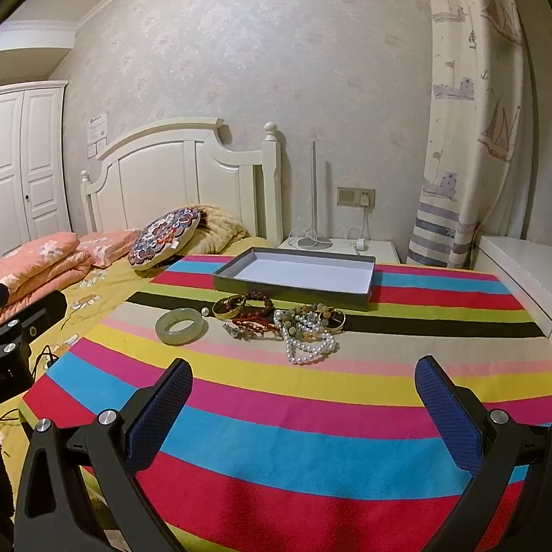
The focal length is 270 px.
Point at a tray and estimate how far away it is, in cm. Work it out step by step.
Position in the image: (301, 276)
Opposite edges: (219, 268), (370, 283)
Size in pixels = √((370 − 219)² + (283 − 268)²) = 152 px
Physical size ≈ 30.8 cm
Distance from the camera = focal length × physical size / size in pixels = 270 × 30.8 / 152 = 54.7 cm
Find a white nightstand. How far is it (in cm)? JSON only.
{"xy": [383, 251], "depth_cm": 110.3}
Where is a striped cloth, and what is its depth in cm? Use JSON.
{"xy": [327, 460], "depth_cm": 20.4}
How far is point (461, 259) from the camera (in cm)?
66.7
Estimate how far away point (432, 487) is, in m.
0.164
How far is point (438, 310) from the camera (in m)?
0.419
